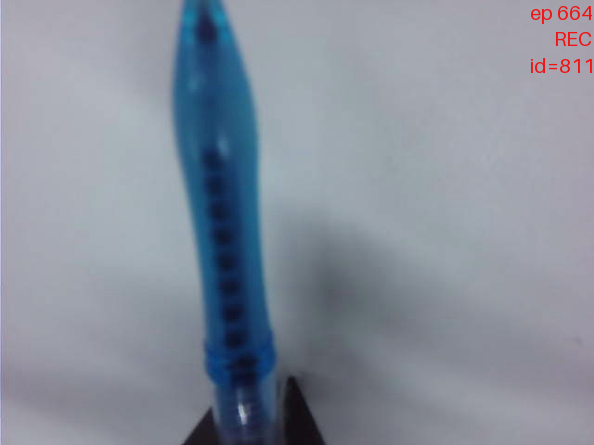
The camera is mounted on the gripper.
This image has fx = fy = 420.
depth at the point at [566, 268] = 0.089 metres
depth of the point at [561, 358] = 0.098 metres
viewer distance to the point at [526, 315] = 0.094 metres
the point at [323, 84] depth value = 0.076 metres
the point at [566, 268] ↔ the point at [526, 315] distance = 0.013 metres
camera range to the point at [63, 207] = 0.090 metres
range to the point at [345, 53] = 0.074 metres
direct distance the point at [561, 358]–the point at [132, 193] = 0.103 metres
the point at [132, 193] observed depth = 0.088 metres
